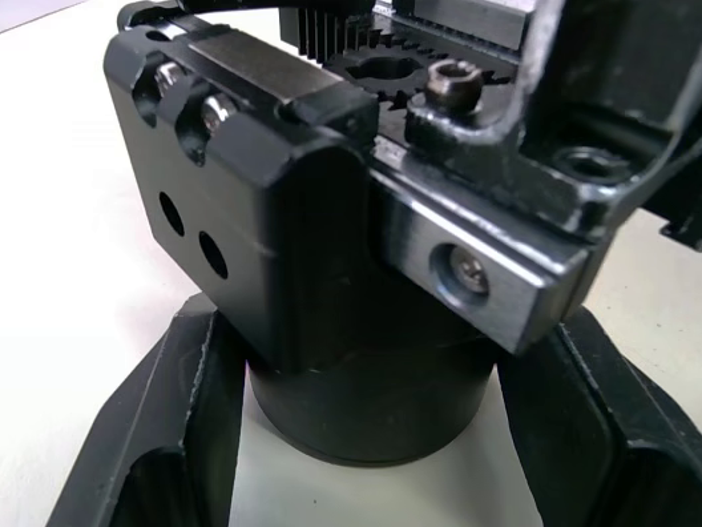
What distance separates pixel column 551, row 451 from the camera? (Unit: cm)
roughly 7.2 cm
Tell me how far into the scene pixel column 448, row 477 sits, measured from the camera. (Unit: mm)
roughly 93 mm
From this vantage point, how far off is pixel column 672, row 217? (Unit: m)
roughly 0.060 m
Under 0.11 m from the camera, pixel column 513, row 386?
yes
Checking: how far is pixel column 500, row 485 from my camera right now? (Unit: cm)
roughly 9.2 cm
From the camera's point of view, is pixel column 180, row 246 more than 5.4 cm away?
yes
